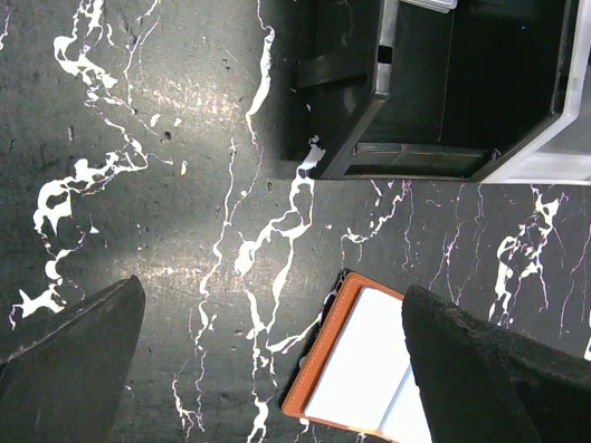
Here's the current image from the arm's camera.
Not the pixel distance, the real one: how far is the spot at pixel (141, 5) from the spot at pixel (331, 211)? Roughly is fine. Around 154 mm
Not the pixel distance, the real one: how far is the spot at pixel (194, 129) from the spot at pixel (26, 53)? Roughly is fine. Around 84 mm
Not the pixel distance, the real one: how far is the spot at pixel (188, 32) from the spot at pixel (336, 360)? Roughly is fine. Around 217 mm
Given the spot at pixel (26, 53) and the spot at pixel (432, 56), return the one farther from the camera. The spot at pixel (432, 56)
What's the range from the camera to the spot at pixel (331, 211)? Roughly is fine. Around 277 mm
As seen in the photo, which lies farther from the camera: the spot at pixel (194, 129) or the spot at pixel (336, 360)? The spot at pixel (336, 360)
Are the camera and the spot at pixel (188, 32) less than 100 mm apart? Nope
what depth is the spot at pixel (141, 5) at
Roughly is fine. Around 212 mm
